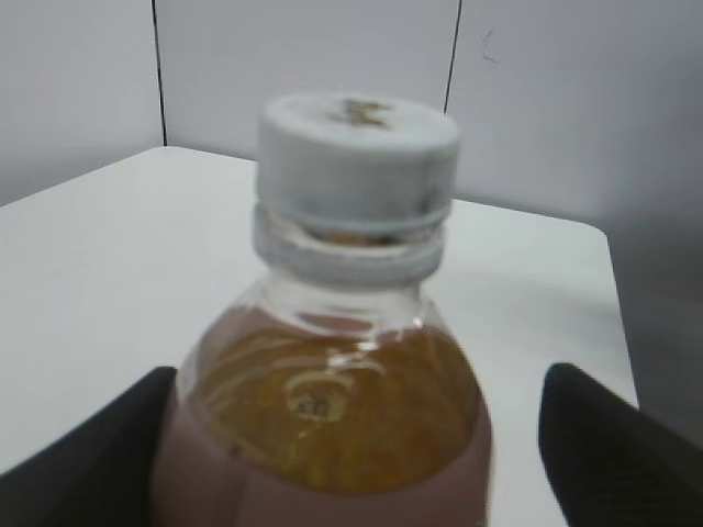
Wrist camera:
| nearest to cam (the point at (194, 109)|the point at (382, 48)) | point at (382, 48) |
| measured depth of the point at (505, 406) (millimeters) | 331 |
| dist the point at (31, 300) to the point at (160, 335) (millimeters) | 107 |
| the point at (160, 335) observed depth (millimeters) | 369 |
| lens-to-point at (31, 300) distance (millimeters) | 394 |
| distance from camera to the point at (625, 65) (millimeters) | 535 |
